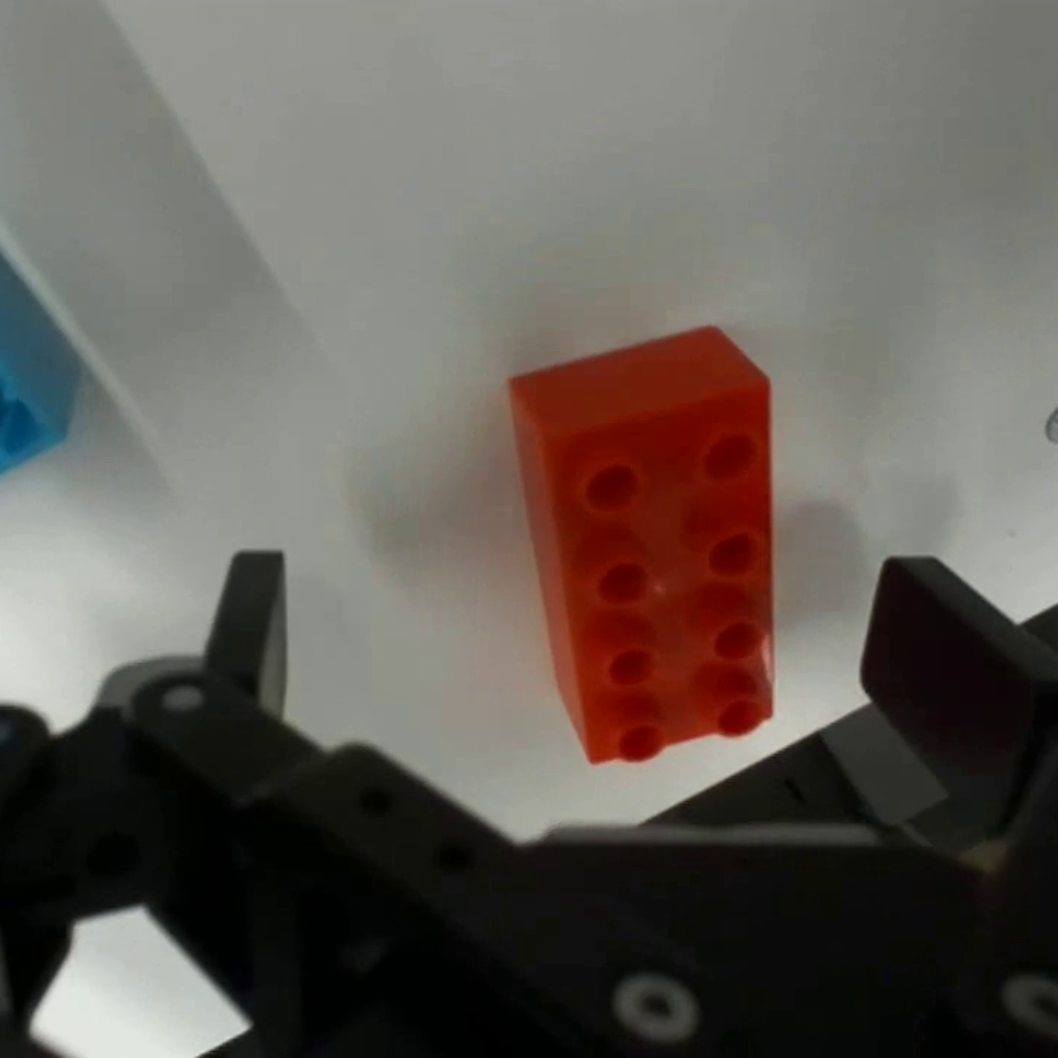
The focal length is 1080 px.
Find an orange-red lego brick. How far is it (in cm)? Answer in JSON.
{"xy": [642, 420], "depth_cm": 14.4}
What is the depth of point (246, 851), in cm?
9.6
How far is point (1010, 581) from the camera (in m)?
0.195
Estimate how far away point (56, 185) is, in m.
0.145
